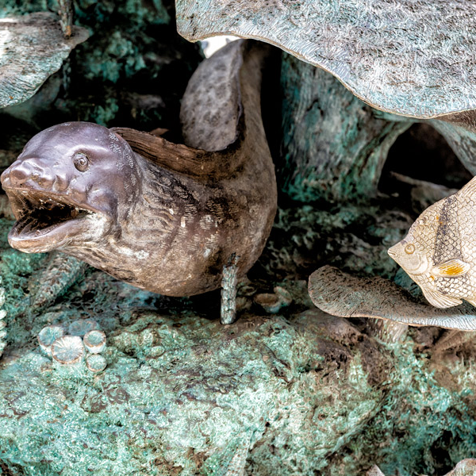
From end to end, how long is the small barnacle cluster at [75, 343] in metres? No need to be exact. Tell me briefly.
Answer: Best guess, 0.1 m.
